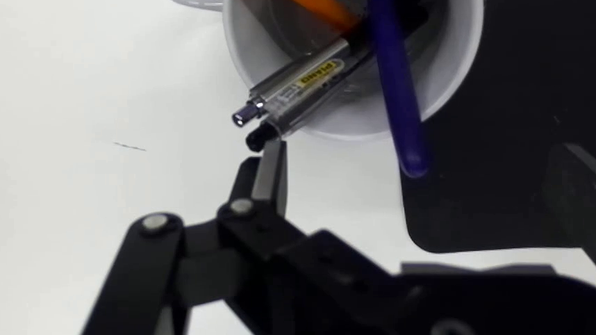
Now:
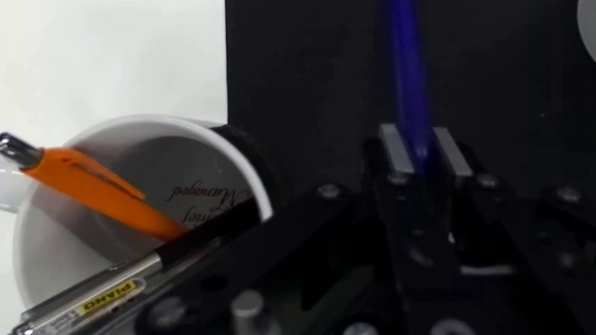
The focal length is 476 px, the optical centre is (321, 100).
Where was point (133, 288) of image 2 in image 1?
[334, 66]
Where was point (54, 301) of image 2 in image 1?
[272, 80]
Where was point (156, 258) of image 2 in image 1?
[345, 43]
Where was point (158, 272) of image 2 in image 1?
[349, 55]
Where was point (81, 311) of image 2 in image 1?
[301, 84]
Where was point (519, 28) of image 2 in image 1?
out of view
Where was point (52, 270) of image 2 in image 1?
[257, 57]
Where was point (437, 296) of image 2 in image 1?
on the gripper
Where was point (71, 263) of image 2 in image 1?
[267, 53]
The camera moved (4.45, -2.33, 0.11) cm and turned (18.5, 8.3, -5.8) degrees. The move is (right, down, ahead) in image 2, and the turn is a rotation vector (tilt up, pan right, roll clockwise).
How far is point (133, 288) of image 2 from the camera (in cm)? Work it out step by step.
In image 1: (334, 66)
Lens distortion: small
Corrected for the turn = (334, 66) rotated by (-18.5, -8.3, 5.8) degrees = (259, 221)
Parallax in x = 259 - 133 = 126 px
Pixels from centre = 259 - 321 = -62 px
Depth = (focal length * move right - pixels from centre * move ahead) / parallax = (476 * 4.45 - (-62) * 0.11) / 126 = (2118.2 - (-6.82)) / 126 = 2125.02 / 126 = 16.9 cm
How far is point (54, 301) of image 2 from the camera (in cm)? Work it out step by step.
In image 1: (272, 80)
Lens distortion: small
Corrected for the turn = (272, 80) rotated by (-18.5, -8.3, 5.8) degrees = (191, 230)
Parallax in x = 191 - 54 = 137 px
Pixels from centre = 191 - 321 = -130 px
Depth = (focal length * move right - pixels from centre * move ahead) / parallax = (476 * 4.45 - (-130) * 0.11) / 137 = (2118.2 - (-14.3)) / 137 = 2132.5 / 137 = 15.6 cm
